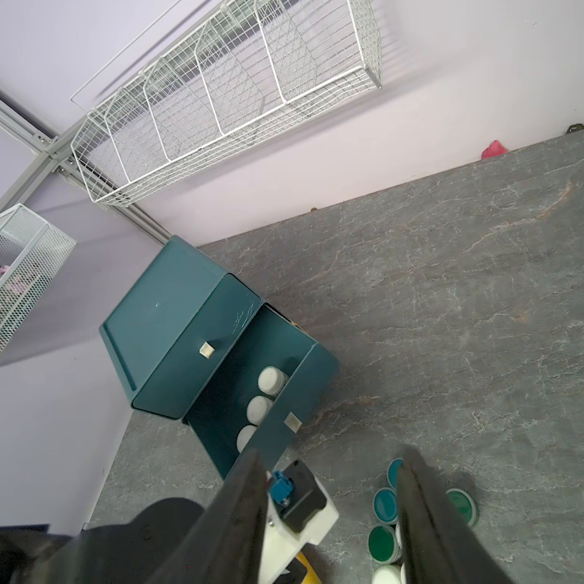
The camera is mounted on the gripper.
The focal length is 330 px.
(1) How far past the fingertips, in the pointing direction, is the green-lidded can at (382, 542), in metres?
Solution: 0.144 m
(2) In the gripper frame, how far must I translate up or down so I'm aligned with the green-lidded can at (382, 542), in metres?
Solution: down: 0.312 m
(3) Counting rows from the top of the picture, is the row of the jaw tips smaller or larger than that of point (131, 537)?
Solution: smaller
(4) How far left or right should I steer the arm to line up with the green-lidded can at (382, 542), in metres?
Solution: right: 0.058 m
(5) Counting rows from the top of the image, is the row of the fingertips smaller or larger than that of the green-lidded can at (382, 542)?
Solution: smaller
